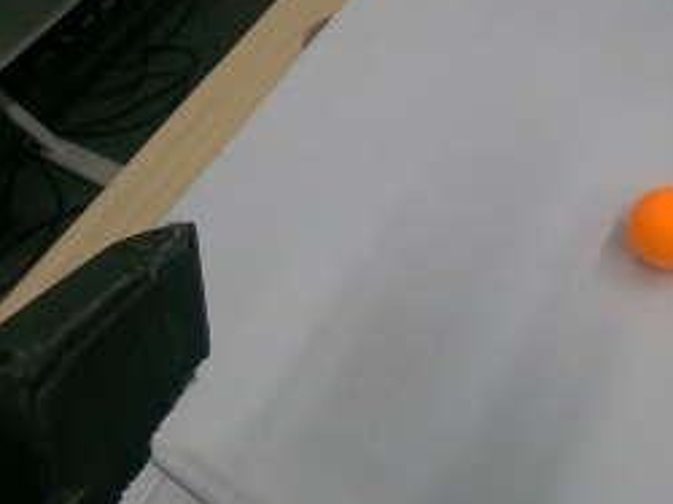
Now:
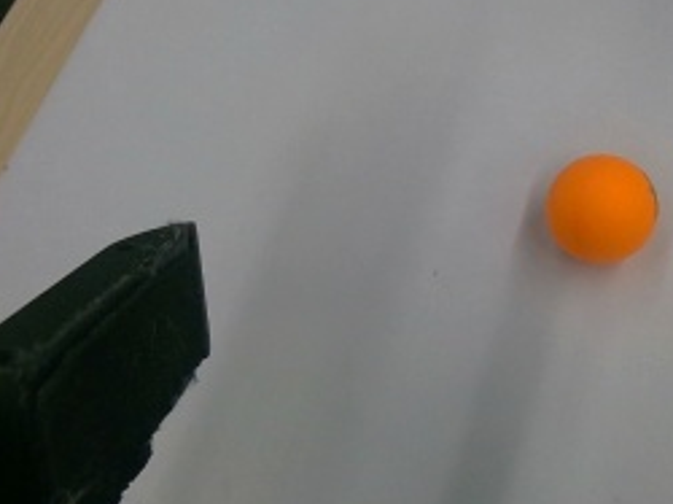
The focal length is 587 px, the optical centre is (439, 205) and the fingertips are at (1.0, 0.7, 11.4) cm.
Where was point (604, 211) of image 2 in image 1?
[671, 228]
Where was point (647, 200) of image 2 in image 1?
out of view
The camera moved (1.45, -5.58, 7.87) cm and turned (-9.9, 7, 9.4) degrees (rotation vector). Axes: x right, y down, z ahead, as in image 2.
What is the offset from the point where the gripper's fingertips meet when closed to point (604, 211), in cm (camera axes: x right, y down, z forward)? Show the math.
In image 1: (671, 228)
Lens distortion: small
Without the rotation = (671, 228) rotated by (9.9, -7, -9.4) degrees = (587, 96)
Shift in y = 96 - 211 = -115 px
Pixels from centre = 96 - 205 = -109 px
Depth = (focal length · move down - pixels from centre · move ahead) / shift = (587 · (-5.58) - (-109) · 7.87) / (-115) = (-3275.46 - (-857.83)) / (-115) = -2417.63 / (-115) = 21.0 cm
Right of the camera = (x - centre x) · depth / focal length = (604 - 439) · 21.0 / 587 = 5.9 cm
Down from the camera = (y - centre y) · depth / focal length = (211 - 205) · 21.0 / 587 = 0.2 cm
From the fingertips = (right, down, depth) - fingertips = (5.9, 0.2, 21.0) - (1.0, 0.7, 11.4) = (4.9, -0.5, 9.6) cm
Between the fingers? no
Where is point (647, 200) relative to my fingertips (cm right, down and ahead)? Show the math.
In image 1: out of view, so can't triangulate
Depth by eye ≈ 20.6 cm
Right of the camera = (x - centre x) · depth / focal length = (647 - 439) · 20.6 / 587 = 7.3 cm
Down from the camera = (y - centre y) · depth / focal length = (200 - 205) · 20.6 / 587 = -0.2 cm
From the fingertips = (right, down, depth) - fingertips = (7.3, -0.2, 20.6) - (1.0, 0.7, 11.4) = (6.3, -0.9, 9.2) cm
Between the fingers? no
